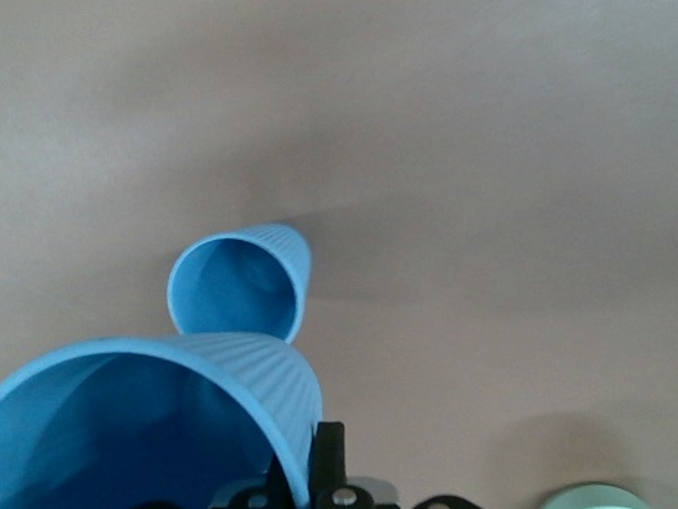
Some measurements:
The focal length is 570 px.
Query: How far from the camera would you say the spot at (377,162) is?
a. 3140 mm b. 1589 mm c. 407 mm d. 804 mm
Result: c
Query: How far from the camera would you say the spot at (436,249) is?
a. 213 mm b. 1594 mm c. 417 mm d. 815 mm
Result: c
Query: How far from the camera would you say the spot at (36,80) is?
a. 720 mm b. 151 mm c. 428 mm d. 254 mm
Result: c
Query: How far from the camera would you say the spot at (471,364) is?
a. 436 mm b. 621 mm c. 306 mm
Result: a
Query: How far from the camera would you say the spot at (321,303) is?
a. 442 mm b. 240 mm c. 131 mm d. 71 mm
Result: a
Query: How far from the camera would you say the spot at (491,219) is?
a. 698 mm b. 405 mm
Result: b
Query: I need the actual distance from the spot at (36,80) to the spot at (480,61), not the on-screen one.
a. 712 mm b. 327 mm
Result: b
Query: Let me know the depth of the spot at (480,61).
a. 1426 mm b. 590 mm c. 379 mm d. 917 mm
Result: c
